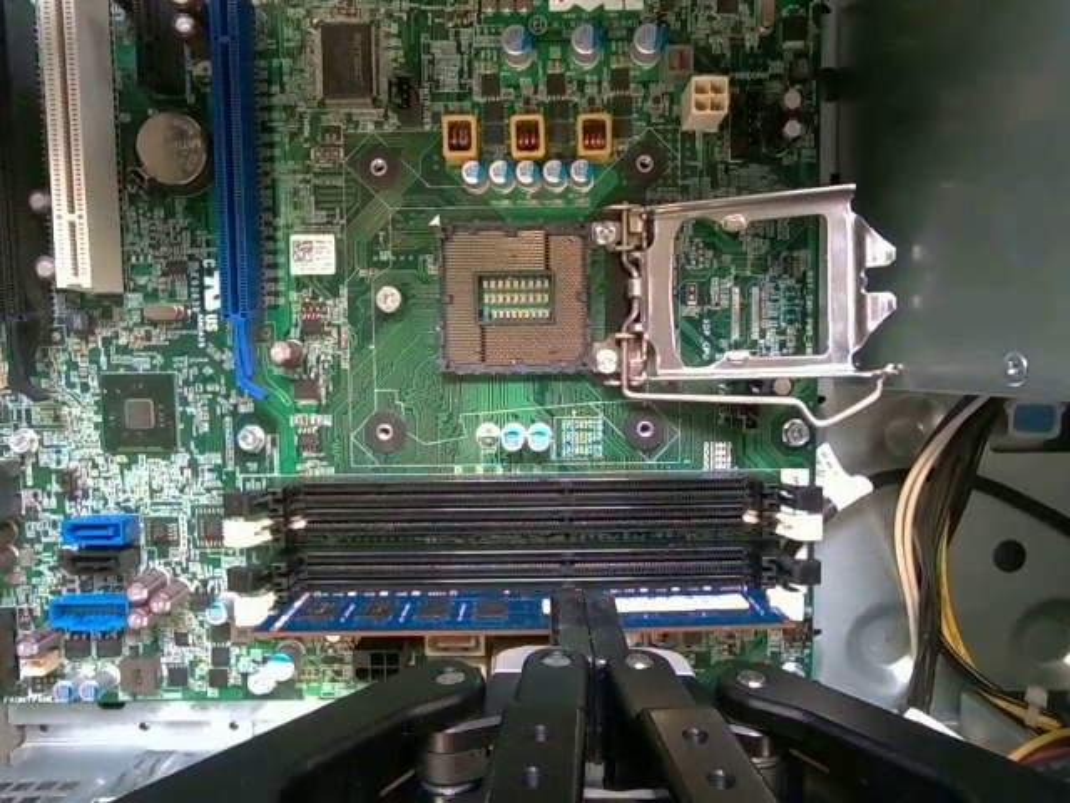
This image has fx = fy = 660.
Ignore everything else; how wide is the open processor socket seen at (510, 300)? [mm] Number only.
40
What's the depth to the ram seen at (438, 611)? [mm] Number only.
170
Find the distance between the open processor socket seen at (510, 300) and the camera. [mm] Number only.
188
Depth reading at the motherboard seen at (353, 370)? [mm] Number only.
191
